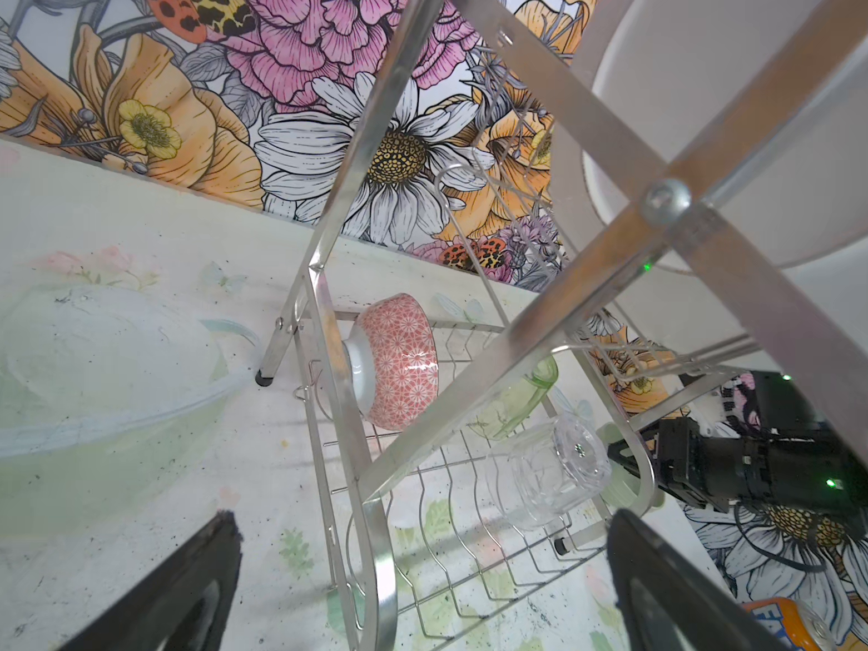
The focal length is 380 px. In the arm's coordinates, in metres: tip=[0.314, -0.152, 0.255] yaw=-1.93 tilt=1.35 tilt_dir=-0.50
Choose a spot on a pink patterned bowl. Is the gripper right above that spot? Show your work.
Pink patterned bowl: pixel (389, 346)
Going straight down, the gripper lands: below the picture
Gap right in the picture ≈ 0.032 m
Gap up in the picture ≈ 0.167 m
Picture right, in the arm's axes = (cos(yaw), sin(yaw)) = (cos(-1.93), sin(-1.93)) = (-0.352, -0.936)
Picture up, in the arm's axes = (-sin(yaw), cos(yaw)) = (0.936, -0.352)
Move = gap right × picture right + gap up × picture up = 0.032 × (-0.352, -0.936) + 0.167 × (0.936, -0.352) = (0.145, -0.089) m
New position = tip + move = (0.314, -0.152) + (0.145, -0.089) = (0.459, -0.241) m
Length of the move = √(0.145² + (-0.089)²) = 0.170 m
Lined up (within 0.02 m)? 0.170 ≥ 0.02, so no
